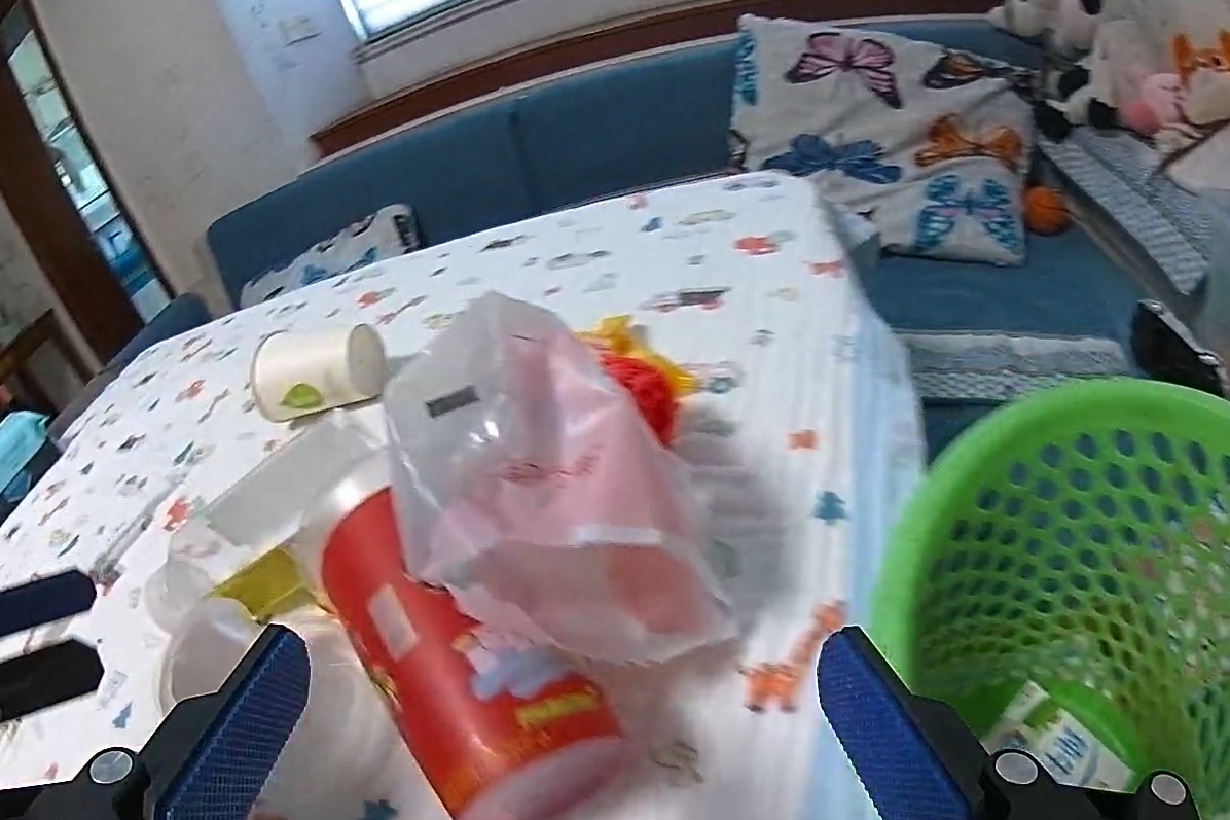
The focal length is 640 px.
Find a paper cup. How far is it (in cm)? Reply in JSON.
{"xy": [331, 366], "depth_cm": 40.5}
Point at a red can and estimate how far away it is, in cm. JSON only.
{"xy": [508, 734], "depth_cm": 15.1}
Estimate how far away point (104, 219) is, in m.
2.293
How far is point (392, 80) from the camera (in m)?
1.877
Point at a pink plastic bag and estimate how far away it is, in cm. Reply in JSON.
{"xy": [543, 501], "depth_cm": 17.1}
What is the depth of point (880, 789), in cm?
8.0
